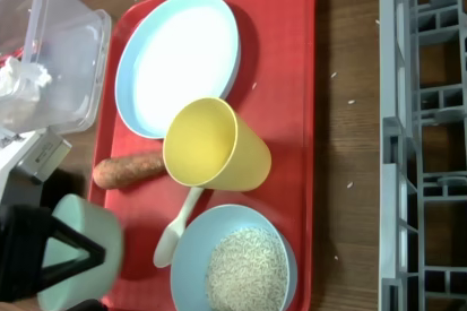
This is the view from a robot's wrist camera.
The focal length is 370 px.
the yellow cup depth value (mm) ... 352
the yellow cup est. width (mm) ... 91
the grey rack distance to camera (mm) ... 312
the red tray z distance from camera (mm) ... 381
